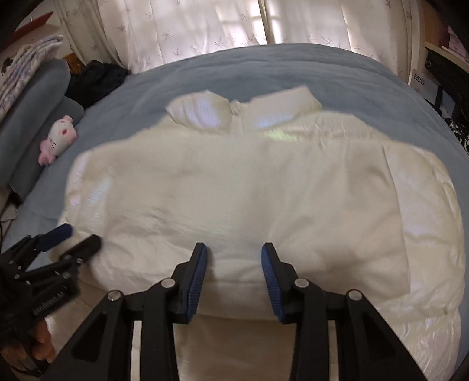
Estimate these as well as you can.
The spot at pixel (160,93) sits 462 millimeters from the camera.
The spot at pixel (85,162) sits 199 millimeters from the camera.
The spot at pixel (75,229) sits 150 millimeters from the camera.
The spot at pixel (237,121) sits 212 millimeters from the camera.
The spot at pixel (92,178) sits 184 millimeters from the camera.
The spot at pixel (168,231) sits 134 millimeters from the camera.
